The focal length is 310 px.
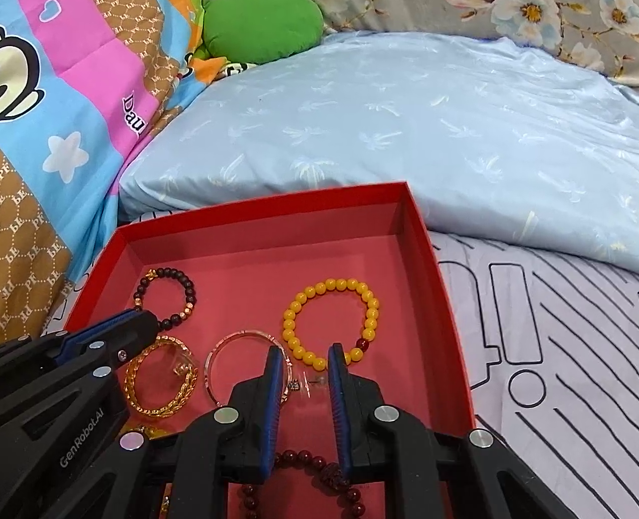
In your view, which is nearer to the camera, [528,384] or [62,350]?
[62,350]

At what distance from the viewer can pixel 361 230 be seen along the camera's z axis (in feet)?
0.758

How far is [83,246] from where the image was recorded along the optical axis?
296 millimetres

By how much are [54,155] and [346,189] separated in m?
0.328

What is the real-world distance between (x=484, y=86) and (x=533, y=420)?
0.473 meters

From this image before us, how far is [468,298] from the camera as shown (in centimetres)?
18.6

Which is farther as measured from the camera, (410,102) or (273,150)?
(410,102)

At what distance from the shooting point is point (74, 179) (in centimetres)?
27.4

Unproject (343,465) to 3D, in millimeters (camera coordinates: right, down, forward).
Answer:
(7, 51, 65)

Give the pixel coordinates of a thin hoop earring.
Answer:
(299, 385)

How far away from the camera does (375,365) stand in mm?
166

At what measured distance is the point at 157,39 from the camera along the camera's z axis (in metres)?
0.375

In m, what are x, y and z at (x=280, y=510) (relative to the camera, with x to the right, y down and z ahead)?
(-0.018, 0.123, 0.115)

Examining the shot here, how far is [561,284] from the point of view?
17.7cm

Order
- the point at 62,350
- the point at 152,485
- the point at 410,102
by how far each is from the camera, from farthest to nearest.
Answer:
the point at 410,102, the point at 62,350, the point at 152,485

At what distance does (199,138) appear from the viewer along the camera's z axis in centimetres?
35.5

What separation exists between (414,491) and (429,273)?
125 mm

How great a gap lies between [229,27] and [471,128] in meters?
0.689
